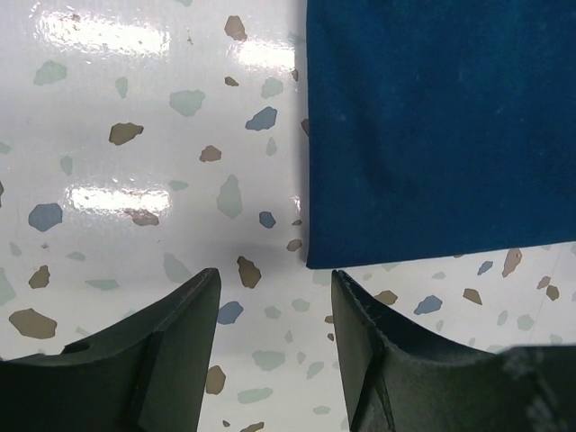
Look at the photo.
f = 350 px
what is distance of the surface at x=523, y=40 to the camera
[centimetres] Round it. approximately 17 centimetres
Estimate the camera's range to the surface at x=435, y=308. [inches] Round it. approximately 9 inches
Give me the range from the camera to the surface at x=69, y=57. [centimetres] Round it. approximately 14 centimetres
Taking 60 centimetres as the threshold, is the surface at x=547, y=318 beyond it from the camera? nope
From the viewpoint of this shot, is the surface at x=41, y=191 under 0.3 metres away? yep
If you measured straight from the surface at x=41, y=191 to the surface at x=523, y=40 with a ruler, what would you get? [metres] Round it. approximately 0.24 metres
